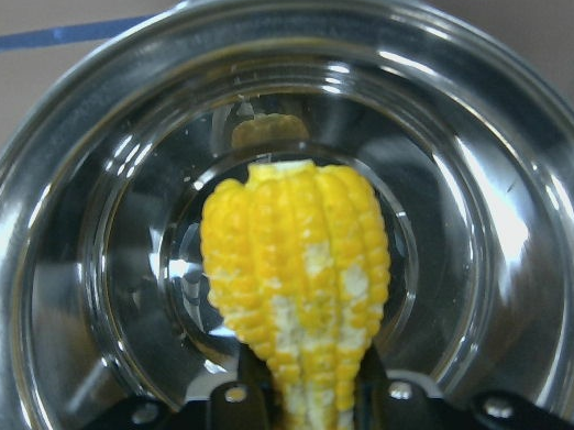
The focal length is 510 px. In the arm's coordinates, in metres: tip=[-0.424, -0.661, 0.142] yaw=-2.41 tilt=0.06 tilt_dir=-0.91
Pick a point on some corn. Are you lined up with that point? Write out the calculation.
Corn: pixel (295, 238)
Where the gripper would land: (302, 351)
Offset right in the image ≈ -0.002 m
Offset up in the image ≈ 0.040 m
Image right, in the arm's axes = (cos(yaw), sin(yaw)) = (cos(-2.41), sin(-2.41)) = (-0.744, -0.668)
Image up, in the arm's axes = (-sin(yaw), cos(yaw)) = (0.668, -0.744)
Move = offset right * image right + offset up * image up = -0.002 * (-0.744, -0.668) + 0.040 * (0.668, -0.744) = (0.028, -0.028) m
New position = tip + move = (-0.424, -0.661) + (0.028, -0.028) = (-0.396, -0.689) m
Length of the move = sqrt(0.028^2 + (-0.028)^2) = 0.040 m
Lined up (within 0.02 m)? 0.040 >= 0.02, so no
